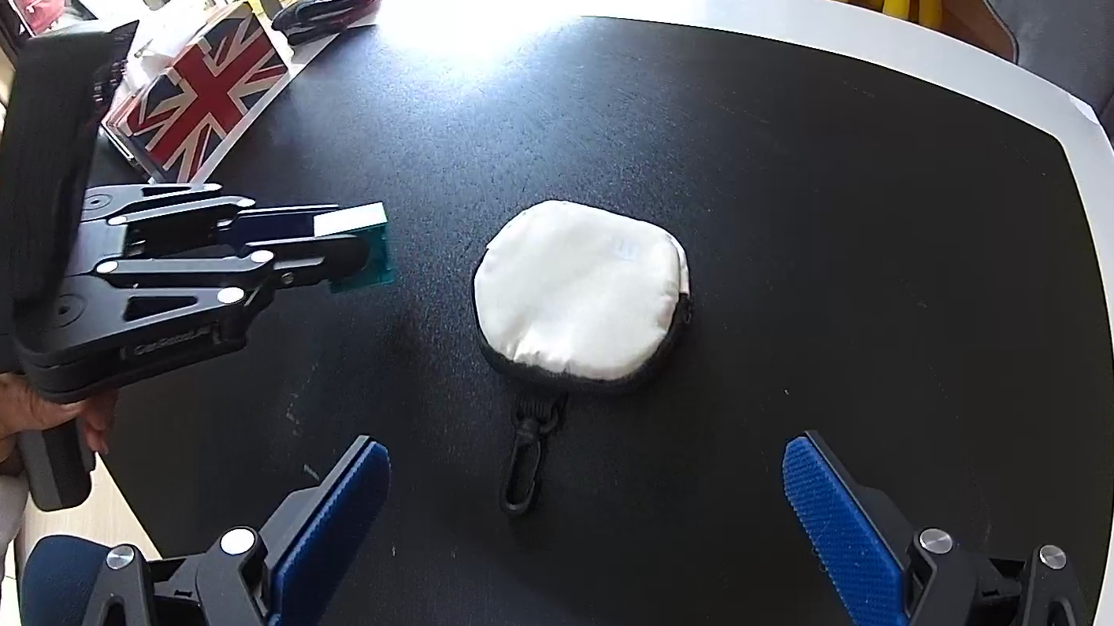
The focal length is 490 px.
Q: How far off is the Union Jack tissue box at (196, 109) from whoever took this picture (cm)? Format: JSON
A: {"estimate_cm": 30.2}
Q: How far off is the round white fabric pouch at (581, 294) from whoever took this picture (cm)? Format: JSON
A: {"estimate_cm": 18.0}
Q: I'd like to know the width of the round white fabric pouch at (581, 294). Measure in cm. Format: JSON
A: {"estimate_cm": 8.4}
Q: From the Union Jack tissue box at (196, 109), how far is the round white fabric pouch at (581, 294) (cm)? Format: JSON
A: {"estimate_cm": 40.1}
